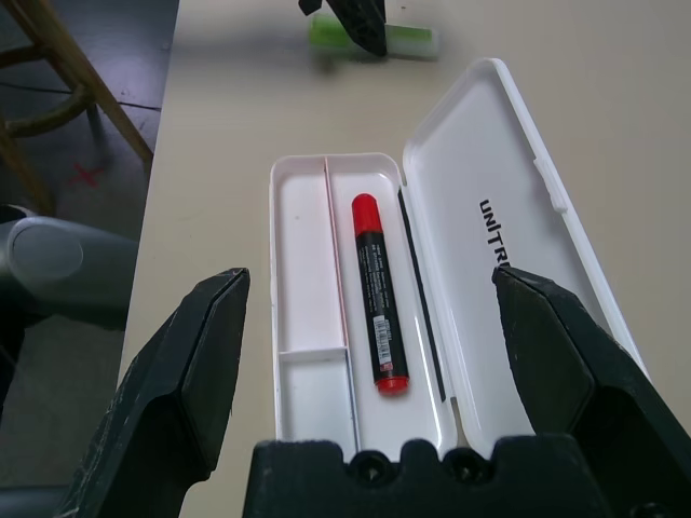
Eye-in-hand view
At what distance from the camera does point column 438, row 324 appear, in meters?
Looks like 0.236 meters.

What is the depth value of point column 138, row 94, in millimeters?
Somewhere near 1329 millimeters.

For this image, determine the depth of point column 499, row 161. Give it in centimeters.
Roughly 21.6 centimeters.

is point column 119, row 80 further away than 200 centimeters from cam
nope

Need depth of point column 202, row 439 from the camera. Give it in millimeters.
Approximately 86 millimeters.

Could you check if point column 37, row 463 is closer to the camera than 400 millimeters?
nope

